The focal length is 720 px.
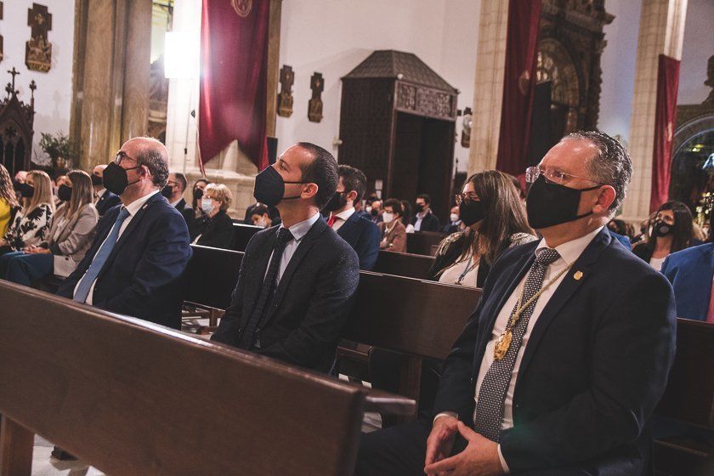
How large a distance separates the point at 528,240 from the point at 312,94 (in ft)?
38.6

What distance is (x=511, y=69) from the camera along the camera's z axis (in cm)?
1098

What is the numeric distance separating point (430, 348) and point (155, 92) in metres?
13.7

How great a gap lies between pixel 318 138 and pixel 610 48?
9.80m

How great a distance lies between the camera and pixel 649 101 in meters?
15.4

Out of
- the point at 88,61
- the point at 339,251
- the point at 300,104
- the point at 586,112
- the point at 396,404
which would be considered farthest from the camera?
the point at 586,112

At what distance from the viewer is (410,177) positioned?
1683cm

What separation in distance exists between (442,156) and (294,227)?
557 inches

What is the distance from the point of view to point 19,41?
12211 millimetres

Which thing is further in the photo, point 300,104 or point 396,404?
point 300,104

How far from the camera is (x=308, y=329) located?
9.25 feet

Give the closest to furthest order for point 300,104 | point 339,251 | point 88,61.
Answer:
1. point 339,251
2. point 88,61
3. point 300,104

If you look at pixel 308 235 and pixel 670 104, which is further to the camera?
pixel 670 104

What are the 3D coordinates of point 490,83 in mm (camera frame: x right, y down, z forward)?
(2132, -2457, 11516)

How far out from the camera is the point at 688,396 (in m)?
2.26

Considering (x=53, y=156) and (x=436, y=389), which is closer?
(x=436, y=389)

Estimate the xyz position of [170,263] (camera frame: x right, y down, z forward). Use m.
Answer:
(-0.96, 0.13, 3.72)

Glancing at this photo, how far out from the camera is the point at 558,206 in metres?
2.19

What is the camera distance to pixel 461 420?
2223mm

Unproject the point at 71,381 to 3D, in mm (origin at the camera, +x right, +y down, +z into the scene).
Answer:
(-859, 431, 2178)

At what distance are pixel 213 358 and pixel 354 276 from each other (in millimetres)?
1330

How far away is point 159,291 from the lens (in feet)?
12.1

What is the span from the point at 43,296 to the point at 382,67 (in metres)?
13.5
